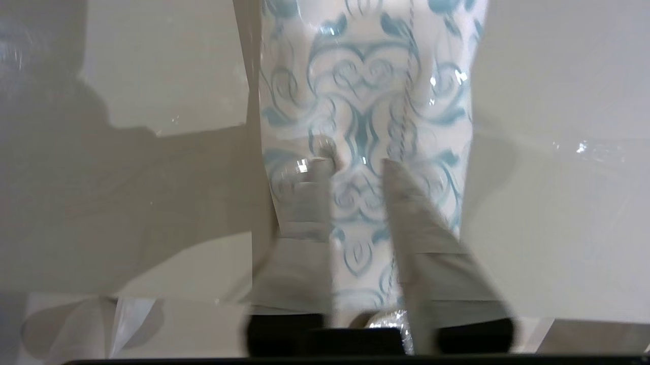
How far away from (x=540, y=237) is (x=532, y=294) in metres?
0.066

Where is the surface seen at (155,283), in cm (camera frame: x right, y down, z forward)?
(-20.1, 11.4, 39.1)

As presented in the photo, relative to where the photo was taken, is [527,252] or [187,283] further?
[187,283]

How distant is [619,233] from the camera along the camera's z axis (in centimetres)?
34.1

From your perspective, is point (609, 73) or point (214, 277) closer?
point (609, 73)

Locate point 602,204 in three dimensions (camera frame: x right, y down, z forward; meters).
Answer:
(0.263, 0.016, 0.311)

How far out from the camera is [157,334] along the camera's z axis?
0.415m

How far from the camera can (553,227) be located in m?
0.294

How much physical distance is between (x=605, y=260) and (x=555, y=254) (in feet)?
0.298

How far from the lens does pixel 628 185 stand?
0.317 meters

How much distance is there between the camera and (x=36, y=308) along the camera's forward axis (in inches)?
13.96

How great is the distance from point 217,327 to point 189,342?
0.131ft

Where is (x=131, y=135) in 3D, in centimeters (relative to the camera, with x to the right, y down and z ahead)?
(-19.2, -5.2, 32.7)

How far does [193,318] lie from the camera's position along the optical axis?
425 millimetres

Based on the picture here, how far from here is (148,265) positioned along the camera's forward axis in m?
0.381

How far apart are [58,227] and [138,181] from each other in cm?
9.0

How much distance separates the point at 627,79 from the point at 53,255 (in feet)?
1.837

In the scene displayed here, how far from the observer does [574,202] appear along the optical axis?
294 millimetres

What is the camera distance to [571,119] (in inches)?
10.12

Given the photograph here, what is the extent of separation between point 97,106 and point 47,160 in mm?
74

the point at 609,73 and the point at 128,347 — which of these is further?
the point at 128,347
